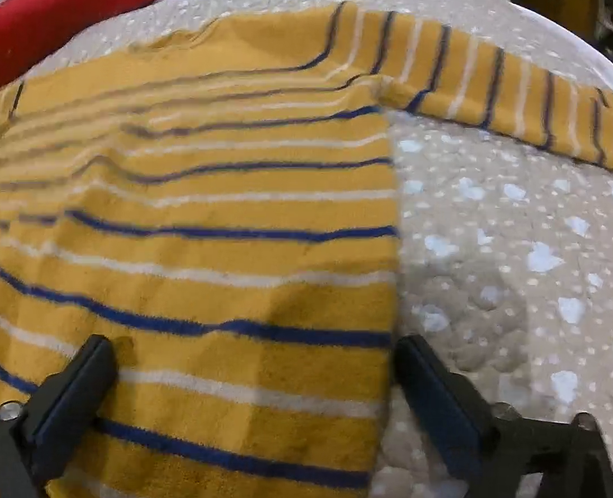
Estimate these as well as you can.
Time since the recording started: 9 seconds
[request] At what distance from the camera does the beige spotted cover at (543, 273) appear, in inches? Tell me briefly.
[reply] 4.7 inches, roughly.
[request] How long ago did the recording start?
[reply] The recording started 9 seconds ago.
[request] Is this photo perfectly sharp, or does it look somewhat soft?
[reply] It looks somewhat soft, with fine details slightly blurred.
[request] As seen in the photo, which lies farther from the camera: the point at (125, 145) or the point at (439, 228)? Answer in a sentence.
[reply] It would be the point at (125, 145).
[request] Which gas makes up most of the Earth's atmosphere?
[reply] Nitrogen makes up most of the Earth's atmosphere.
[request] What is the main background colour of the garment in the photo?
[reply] The garment is mainly mustard yellow.
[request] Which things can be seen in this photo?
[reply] A striped garment, a quilted cover with pale heart-like marks, a red item at the top left corner, and dark gripper fingers are in view.
